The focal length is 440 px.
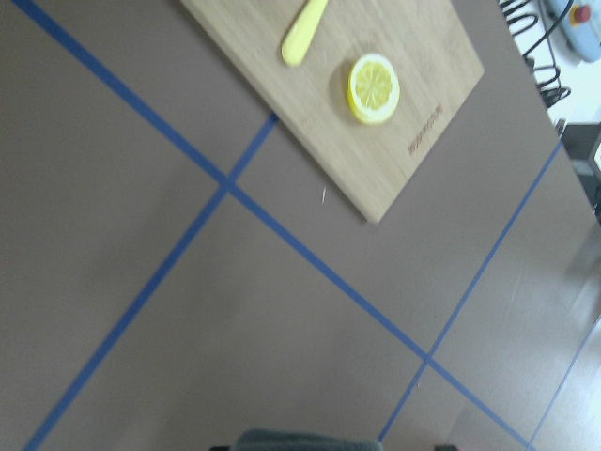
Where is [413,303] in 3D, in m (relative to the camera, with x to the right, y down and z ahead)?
(0.150, 0.101, 0.580)

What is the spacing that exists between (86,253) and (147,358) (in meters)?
0.114

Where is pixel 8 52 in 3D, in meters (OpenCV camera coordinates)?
(-0.208, -0.125, 0.309)

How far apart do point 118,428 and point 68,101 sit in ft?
0.950

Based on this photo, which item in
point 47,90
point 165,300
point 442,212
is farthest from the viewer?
point 442,212

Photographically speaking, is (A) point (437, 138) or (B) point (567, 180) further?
(B) point (567, 180)

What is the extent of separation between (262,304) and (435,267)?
0.848ft

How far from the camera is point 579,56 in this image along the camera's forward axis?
83.0 centimetres

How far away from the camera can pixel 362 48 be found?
17.53 inches

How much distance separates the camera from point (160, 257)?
39.2 cm

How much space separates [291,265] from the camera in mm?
468

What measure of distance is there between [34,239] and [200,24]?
0.727 ft

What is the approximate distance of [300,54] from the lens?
1.325 feet

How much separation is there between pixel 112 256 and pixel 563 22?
859 mm

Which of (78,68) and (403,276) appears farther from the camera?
(403,276)

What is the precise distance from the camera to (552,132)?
2.210 ft

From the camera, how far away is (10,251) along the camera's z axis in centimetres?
33.2

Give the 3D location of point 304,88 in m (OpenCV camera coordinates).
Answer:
(0.004, -0.134, 0.419)

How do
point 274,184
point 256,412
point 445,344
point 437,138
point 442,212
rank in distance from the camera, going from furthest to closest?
point 445,344
point 442,212
point 437,138
point 256,412
point 274,184

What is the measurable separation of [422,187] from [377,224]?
0.267 ft

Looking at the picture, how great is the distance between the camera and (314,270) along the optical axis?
485mm

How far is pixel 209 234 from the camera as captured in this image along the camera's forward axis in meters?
0.413

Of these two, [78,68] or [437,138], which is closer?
[78,68]
